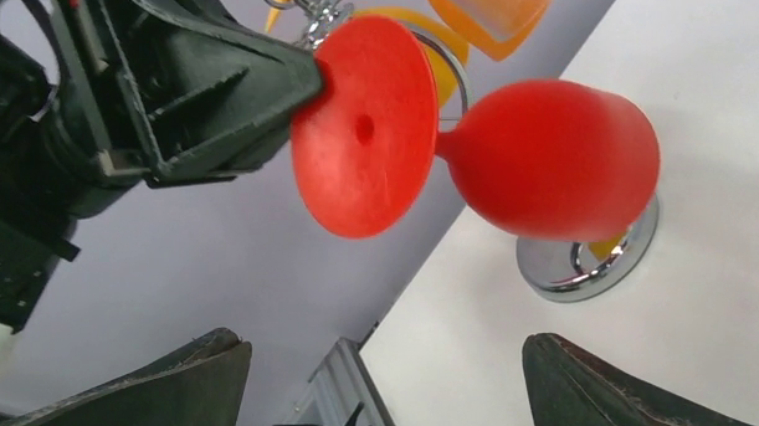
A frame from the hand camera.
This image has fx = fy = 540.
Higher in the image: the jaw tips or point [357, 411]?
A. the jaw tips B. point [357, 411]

A

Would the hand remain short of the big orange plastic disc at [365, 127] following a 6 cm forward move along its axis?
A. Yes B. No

A

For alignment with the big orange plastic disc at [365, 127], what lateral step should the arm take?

0.7 cm left.

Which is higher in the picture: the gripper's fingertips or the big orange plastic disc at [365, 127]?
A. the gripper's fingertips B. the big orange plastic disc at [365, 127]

B

